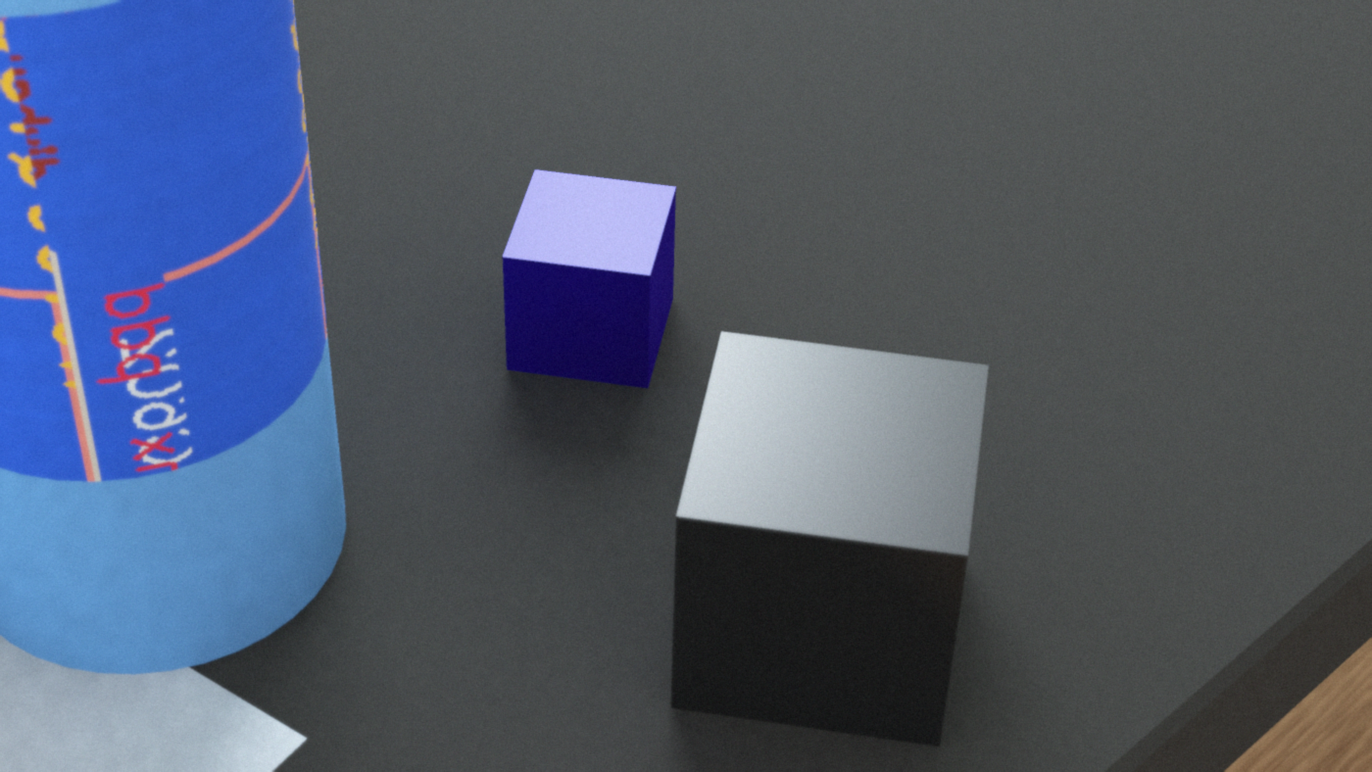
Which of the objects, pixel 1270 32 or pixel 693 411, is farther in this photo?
pixel 1270 32

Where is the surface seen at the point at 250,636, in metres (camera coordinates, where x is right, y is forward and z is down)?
(-0.066, 0.351, 0.038)

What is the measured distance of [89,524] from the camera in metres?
0.326

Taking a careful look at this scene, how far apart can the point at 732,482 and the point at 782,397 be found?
0.020m

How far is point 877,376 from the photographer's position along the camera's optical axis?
0.341 metres

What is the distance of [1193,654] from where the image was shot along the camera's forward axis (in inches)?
14.00

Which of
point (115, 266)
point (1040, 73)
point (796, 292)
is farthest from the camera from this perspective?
point (1040, 73)

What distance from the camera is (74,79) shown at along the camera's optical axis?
0.278 m

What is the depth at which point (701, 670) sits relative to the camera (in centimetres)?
33.9

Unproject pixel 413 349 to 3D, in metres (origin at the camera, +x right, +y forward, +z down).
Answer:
(-0.048, 0.405, -0.006)

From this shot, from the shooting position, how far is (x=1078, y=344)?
16.15 inches

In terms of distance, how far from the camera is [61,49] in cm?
27.5

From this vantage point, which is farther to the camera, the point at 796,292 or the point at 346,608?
the point at 796,292

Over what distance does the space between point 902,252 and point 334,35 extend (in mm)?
132

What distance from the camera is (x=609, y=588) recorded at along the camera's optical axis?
36.3cm

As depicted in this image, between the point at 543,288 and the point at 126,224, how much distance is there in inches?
4.14

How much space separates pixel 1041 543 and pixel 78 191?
0.540ft
